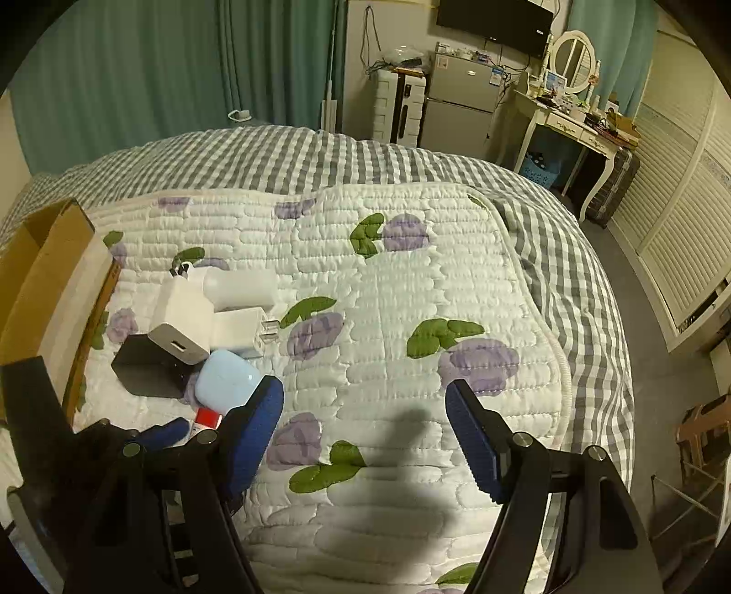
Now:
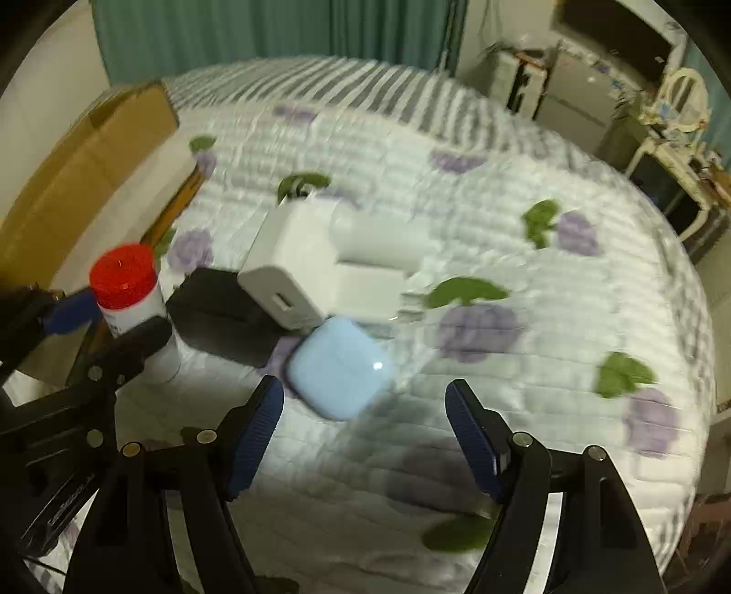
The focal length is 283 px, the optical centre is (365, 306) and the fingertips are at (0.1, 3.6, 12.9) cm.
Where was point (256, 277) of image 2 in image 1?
[158, 334]
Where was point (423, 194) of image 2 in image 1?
[272, 242]
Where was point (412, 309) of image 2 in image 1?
[271, 332]
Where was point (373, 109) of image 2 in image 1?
[231, 182]
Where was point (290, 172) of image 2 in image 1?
[177, 250]
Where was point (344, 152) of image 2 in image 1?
[211, 225]
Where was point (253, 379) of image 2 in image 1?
[178, 408]
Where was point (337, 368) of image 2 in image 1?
[222, 384]
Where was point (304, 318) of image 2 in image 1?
[197, 355]
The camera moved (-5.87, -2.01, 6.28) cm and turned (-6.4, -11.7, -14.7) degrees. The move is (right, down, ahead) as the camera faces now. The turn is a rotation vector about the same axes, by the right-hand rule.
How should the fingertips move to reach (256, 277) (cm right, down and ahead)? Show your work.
Match in image 1: (158, 334)
Lens distortion: too large to triangulate
Depth ≈ 12.0 cm
Right of the camera ≈ -4.9 cm
Down from the camera ≈ -1.3 cm
From the fingertips = (right, down, depth) − fingertips = (-4.9, -1.3, 12.0) − (0.1, 3.6, 12.9) = (-5.0, -4.9, -0.9) cm
Would closing now pinch that exact spot? no
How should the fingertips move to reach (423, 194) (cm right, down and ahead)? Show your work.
Match in image 1: (272, 242)
Lens distortion: too large to triangulate
Depth ≈ 19.5 cm
Right of the camera ≈ 4.3 cm
Down from the camera ≈ -8.3 cm
From the fingertips = (right, down, depth) − fingertips = (4.3, -8.3, 19.5) − (0.1, 3.6, 12.9) = (4.2, -11.9, 6.6) cm
Would closing now pinch that exact spot? no
